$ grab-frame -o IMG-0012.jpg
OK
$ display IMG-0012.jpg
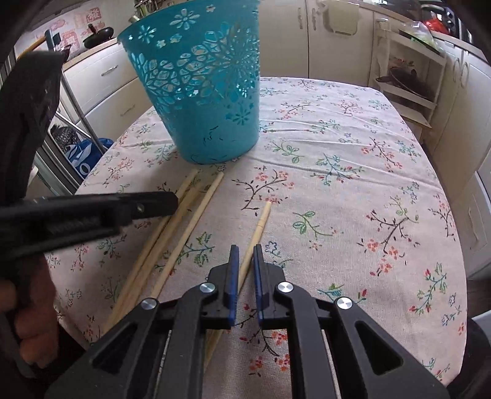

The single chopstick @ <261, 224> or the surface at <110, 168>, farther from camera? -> The surface at <110, 168>, it's more distant.
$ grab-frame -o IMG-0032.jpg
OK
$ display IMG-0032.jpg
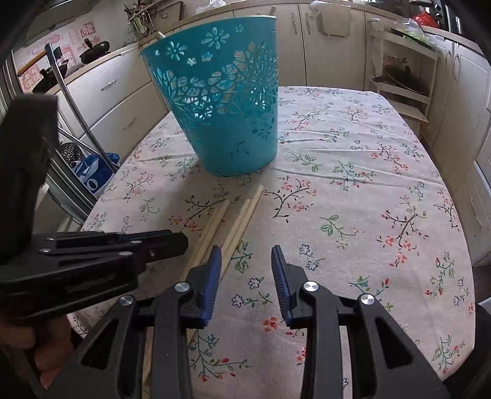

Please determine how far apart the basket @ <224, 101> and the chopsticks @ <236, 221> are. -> Straight line: 0.104 metres.
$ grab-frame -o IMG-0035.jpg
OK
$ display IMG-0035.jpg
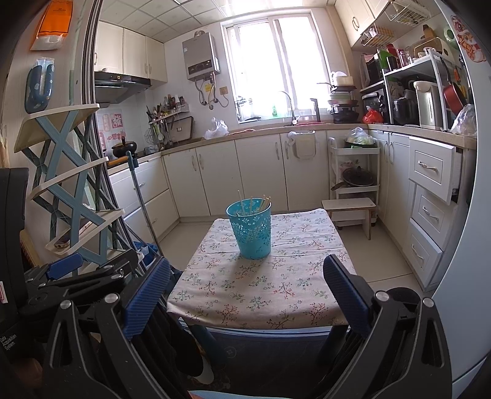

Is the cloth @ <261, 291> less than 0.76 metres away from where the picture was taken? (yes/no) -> yes
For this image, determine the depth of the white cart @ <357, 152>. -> 1.068 metres from the camera.
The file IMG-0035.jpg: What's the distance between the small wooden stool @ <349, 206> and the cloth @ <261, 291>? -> About 0.955 metres.
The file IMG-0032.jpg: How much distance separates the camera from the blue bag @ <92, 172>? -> About 0.498 metres from the camera.
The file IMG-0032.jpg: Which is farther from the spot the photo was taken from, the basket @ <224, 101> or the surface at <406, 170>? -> The surface at <406, 170> sits farther back.
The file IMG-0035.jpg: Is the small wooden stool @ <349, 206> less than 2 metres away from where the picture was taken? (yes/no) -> yes
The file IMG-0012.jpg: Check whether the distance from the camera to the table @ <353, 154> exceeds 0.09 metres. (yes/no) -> yes
